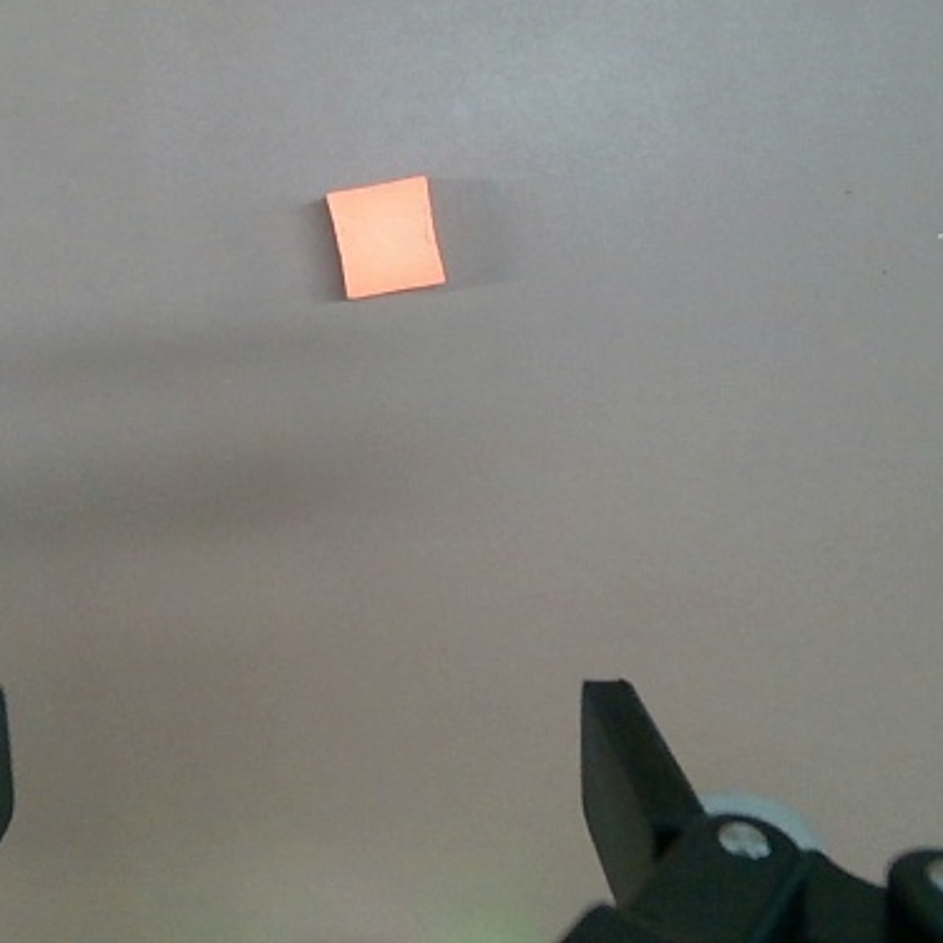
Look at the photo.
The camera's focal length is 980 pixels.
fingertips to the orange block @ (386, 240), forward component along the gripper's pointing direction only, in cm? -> 43 cm.
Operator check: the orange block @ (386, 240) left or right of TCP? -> Right.
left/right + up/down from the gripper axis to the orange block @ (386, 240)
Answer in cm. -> 3 cm right; 7 cm up.
